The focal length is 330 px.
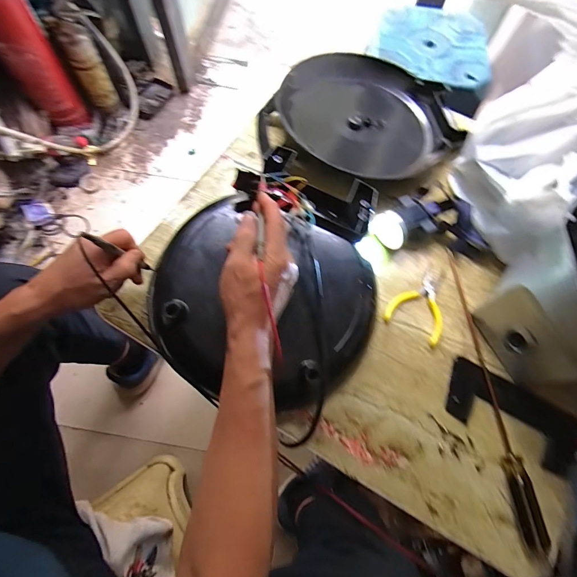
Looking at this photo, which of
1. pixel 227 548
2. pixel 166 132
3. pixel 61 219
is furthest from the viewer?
pixel 166 132

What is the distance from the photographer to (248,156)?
0.604 m

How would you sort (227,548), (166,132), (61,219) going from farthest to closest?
(166,132) → (61,219) → (227,548)

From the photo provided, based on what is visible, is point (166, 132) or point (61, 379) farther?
point (166, 132)

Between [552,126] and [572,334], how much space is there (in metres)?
0.278

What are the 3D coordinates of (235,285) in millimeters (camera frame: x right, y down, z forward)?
(-53, -3, 330)

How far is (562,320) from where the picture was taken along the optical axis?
0.359 meters

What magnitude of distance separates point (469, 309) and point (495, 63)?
0.772 meters

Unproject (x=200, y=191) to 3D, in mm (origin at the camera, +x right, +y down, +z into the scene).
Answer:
(-151, -167, 569)

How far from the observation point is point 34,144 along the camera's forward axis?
1.004 meters

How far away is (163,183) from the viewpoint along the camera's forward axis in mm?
1145

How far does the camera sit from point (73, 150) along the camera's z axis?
3.693ft

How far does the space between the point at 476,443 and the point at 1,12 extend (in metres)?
1.444

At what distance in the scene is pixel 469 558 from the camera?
0.590 m

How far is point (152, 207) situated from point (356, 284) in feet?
3.073

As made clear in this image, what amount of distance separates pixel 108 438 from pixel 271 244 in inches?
32.14

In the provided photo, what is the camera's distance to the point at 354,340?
0.422 metres

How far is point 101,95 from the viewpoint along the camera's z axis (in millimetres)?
1130

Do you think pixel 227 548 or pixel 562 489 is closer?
pixel 227 548

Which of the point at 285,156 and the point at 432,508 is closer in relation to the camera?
the point at 432,508

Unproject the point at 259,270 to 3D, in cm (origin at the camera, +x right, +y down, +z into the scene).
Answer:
(-2.9, -1.8, 33.1)

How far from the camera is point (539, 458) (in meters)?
0.425

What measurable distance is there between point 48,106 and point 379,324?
4.318ft
